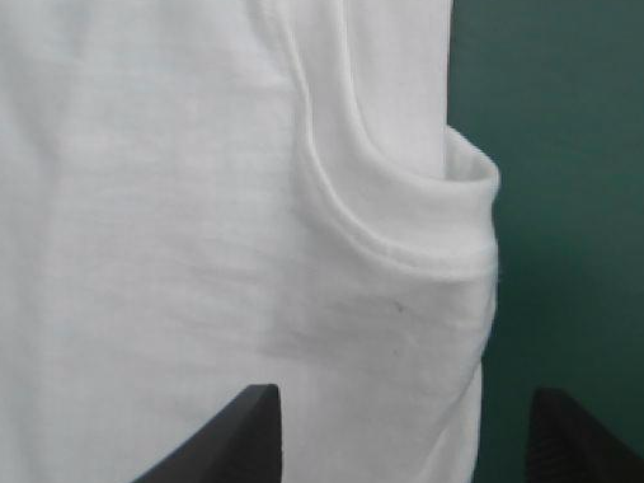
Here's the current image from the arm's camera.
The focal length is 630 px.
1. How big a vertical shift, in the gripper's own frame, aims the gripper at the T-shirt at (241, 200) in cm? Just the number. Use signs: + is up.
+2.5
